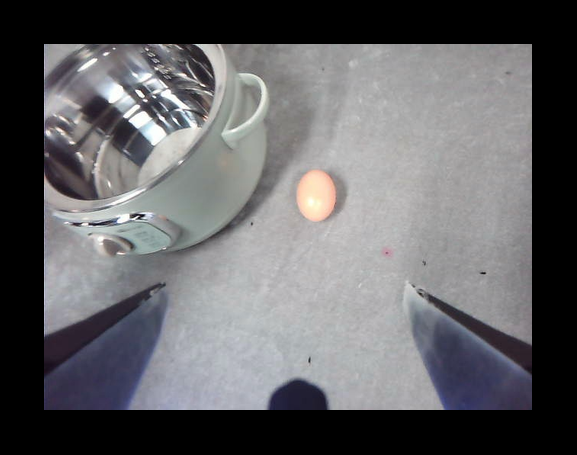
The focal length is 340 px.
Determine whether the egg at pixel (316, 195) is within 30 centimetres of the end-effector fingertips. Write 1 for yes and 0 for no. 1
